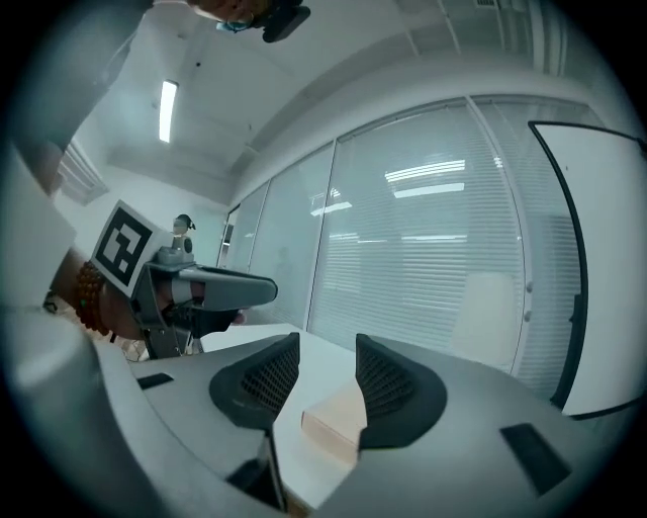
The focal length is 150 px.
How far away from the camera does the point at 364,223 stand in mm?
856

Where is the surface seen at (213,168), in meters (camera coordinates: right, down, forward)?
(-2.658, -2.140, 2.856)

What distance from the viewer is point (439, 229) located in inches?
23.33

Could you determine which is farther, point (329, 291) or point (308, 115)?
point (308, 115)

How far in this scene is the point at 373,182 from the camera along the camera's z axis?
86.7 cm

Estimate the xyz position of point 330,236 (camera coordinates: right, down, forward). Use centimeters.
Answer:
(3.4, -14.3, 100.1)

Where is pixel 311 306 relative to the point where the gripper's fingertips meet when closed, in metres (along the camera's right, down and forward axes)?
(-0.079, 0.265, 0.870)

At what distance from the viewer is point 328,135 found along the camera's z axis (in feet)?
4.121

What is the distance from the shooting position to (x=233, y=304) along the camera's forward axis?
12.8cm

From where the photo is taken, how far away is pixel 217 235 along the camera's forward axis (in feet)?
9.909

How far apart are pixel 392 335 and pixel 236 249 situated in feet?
7.653

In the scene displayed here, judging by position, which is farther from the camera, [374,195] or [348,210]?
[348,210]

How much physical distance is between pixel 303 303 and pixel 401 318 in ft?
2.079

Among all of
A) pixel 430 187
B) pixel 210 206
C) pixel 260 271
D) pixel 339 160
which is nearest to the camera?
pixel 430 187

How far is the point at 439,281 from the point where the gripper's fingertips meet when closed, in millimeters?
671

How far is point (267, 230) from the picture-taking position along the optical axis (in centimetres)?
157.4

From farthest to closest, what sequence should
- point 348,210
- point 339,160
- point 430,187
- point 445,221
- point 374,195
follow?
point 339,160 → point 348,210 → point 374,195 → point 430,187 → point 445,221

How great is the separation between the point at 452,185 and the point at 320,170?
99.9cm

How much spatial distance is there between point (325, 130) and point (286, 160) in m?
0.611

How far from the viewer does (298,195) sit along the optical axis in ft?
4.372

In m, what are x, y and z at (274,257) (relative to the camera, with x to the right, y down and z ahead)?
(-0.469, -0.003, 1.373)

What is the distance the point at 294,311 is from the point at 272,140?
2.941 metres

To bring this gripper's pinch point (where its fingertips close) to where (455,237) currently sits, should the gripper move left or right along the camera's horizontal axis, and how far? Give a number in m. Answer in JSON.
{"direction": "right", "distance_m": 0.575}

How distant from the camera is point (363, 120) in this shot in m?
0.998

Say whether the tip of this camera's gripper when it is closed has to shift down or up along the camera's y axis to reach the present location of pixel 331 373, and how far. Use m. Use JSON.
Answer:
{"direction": "down", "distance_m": 0.412}

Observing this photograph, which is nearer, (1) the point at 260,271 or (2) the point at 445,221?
(2) the point at 445,221

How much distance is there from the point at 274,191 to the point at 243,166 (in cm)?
230.9
